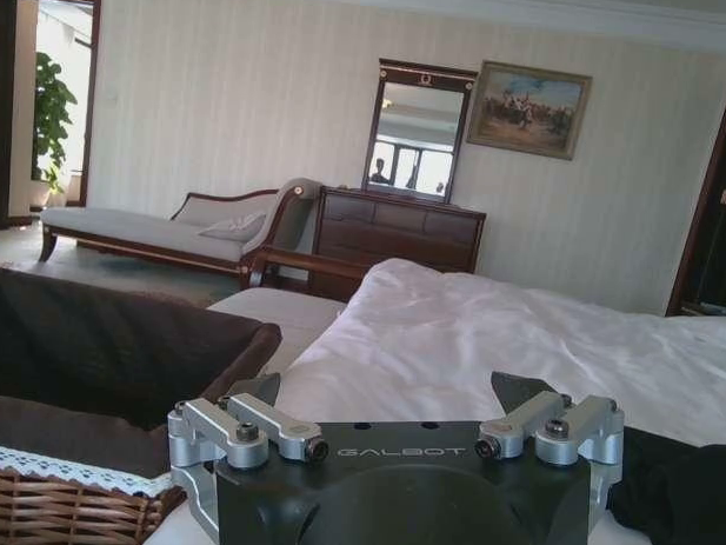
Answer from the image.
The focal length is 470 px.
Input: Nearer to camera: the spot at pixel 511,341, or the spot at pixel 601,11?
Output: the spot at pixel 511,341
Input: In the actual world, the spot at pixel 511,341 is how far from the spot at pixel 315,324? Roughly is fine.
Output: about 68 cm
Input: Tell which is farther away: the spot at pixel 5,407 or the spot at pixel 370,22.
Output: the spot at pixel 370,22
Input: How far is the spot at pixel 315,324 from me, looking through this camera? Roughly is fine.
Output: about 142 cm
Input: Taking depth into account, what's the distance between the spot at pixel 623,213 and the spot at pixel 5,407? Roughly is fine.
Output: about 387 cm
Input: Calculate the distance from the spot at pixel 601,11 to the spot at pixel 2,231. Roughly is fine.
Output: about 496 cm
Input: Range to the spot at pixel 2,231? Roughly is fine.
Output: about 381 cm
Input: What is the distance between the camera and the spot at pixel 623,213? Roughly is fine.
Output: about 347 cm
